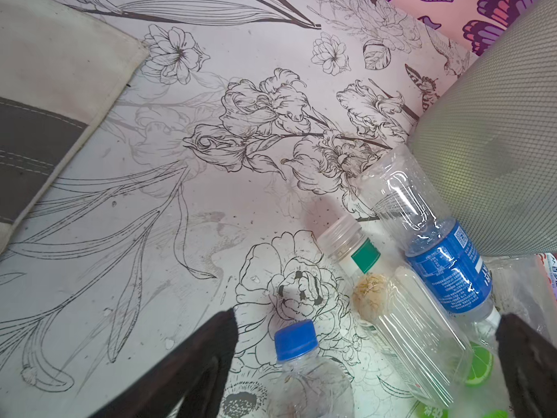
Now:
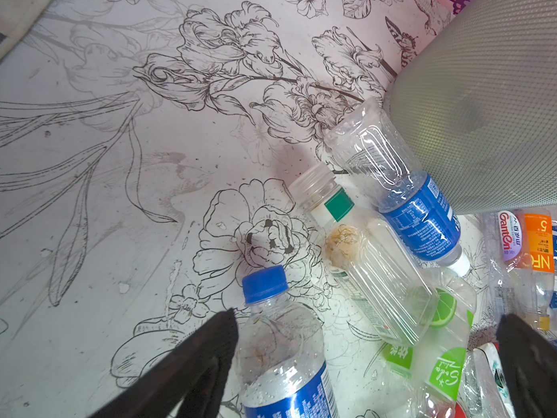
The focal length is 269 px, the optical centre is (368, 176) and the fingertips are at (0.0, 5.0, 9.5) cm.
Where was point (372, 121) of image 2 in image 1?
[398, 168]
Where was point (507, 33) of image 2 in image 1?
[525, 82]
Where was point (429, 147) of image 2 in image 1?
[456, 189]
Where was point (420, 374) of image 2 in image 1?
out of view
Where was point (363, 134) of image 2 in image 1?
[390, 180]
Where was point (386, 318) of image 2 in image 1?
[417, 376]
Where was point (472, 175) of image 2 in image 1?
[502, 219]
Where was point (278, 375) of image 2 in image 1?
out of view
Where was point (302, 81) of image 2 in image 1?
[328, 134]
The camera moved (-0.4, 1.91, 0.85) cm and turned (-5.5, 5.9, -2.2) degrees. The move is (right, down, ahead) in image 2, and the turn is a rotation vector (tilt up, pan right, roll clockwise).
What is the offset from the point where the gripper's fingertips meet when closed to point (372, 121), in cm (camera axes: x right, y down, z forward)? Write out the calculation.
Match in image 1: (398, 168)
Lens distortion: small, but non-square pixels can throw off triangulation
Depth ≈ 25.2 cm
Right of the camera ≈ 0.4 cm
Down from the camera ≈ -4.8 cm
From the fingertips = (right, down, depth) - fingertips = (0.4, -4.8, 25.2) - (0.0, 5.0, 9.5) = (0.4, -9.8, 15.7) cm
If I closed now, would that point be between the fingertips? no
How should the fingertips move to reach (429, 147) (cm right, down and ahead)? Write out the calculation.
Match in image 1: (456, 189)
Lens distortion: small, but non-square pixels can throw off triangulation
Depth ≈ 29.1 cm
Right of the camera = (x - centre x) · depth / focal length = (429 - 368) · 29.1 / 269 = 6.6 cm
Down from the camera = (y - centre y) · depth / focal length = (147 - 176) · 29.1 / 269 = -3.1 cm
From the fingertips = (right, down, depth) - fingertips = (6.6, -3.1, 29.1) - (0.0, 5.0, 9.5) = (6.6, -8.1, 19.6) cm
If I closed now, would that point be between the fingertips? no
